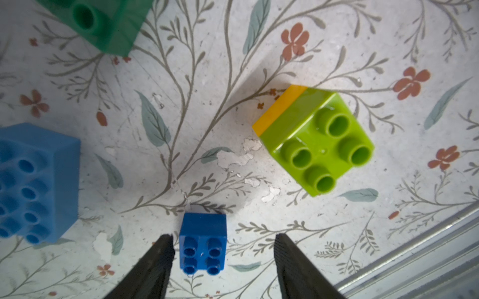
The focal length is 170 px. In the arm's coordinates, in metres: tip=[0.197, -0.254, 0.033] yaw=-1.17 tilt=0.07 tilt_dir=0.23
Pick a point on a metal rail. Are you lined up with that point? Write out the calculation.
Metal rail: pixel (415, 259)
Spot straight below the gripper: (227, 210)
Offset right in the picture: about 0.156 m
Offset up in the picture: about -0.051 m
Picture right, in the arm's axes = (cos(yaw), sin(yaw)) = (cos(-1.17), sin(-1.17)) = (0.390, -0.921)
Picture up, in the arm's axes = (-sin(yaw), cos(yaw)) = (0.921, 0.390)
Move = offset right * picture right + offset up * picture up = 0.156 * (0.390, -0.921) + (-0.051) * (0.921, 0.390) = (0.014, -0.164) m
Target = tip + move = (0.197, -0.254) + (0.014, -0.164) = (0.211, -0.418) m
Distance to move = sqrt(0.014^2 + (-0.164)^2) = 0.165 m
Lined up (within 0.02 m)? 0.165 >= 0.02, so no
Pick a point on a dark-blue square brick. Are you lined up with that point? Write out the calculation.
Dark-blue square brick: pixel (203, 243)
Spot straight below the gripper: (227, 210)
Offset right in the picture: about -0.016 m
Offset up in the picture: about -0.010 m
Picture right, in the arm's axes = (cos(yaw), sin(yaw)) = (cos(-1.17), sin(-1.17)) = (0.390, -0.921)
Picture up, in the arm's axes = (-sin(yaw), cos(yaw)) = (0.921, 0.390)
Move = offset right * picture right + offset up * picture up = -0.016 * (0.390, -0.921) + (-0.010) * (0.921, 0.390) = (-0.015, 0.011) m
Target = tip + move = (0.197, -0.254) + (-0.015, 0.011) = (0.182, -0.243) m
Distance to move = sqrt((-0.015)^2 + 0.011^2) = 0.019 m
Lined up (within 0.02 m)? 0.019 < 0.02, so yes
